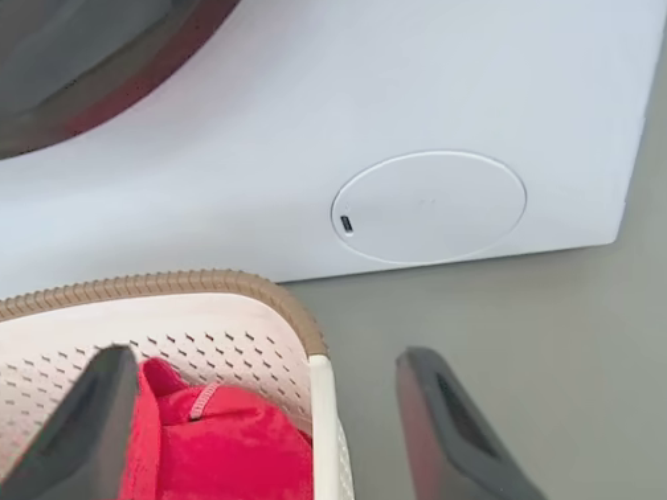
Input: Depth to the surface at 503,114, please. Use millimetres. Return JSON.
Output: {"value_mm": 289}
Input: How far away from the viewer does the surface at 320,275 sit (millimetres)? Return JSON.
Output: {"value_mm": 412}
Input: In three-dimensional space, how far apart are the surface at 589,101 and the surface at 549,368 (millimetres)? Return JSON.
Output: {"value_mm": 159}
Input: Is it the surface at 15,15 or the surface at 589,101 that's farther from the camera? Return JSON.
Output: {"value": "surface at 589,101"}
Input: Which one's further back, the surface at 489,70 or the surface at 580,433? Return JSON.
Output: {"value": "surface at 580,433"}
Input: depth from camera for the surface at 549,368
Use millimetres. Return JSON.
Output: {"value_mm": 377}
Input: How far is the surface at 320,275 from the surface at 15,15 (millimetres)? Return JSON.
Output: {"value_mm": 253}
